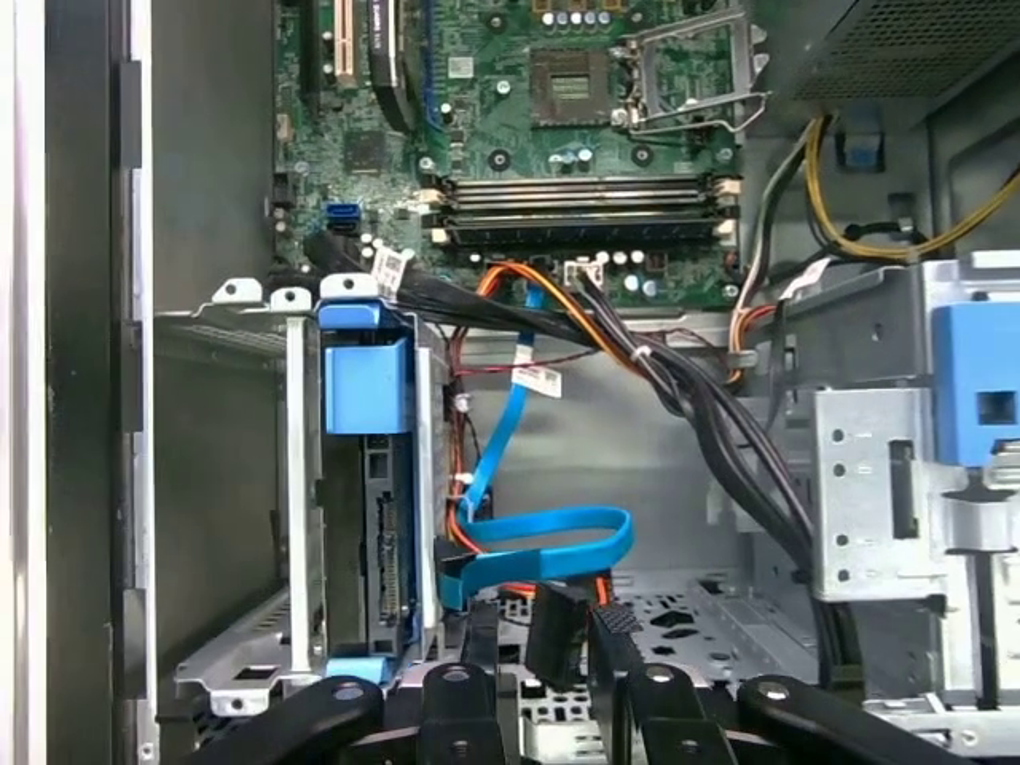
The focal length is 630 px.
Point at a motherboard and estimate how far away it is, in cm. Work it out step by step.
Position in the image: (462, 134)
Edge pixels: (276, 145), (738, 156)
Size in pixels = sqrt((738 - 276)^2 + (156 - 145)^2) = 462 px
Actual size: about 24.5 cm
Distance = focal length * actual size / size in pixels = 630 * 24.5 / 462 = 33.4 cm
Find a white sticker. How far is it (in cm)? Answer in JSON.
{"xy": [544, 381], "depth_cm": 28.7}
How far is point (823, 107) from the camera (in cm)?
31.0
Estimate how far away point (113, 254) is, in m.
0.177
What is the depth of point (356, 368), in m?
0.189
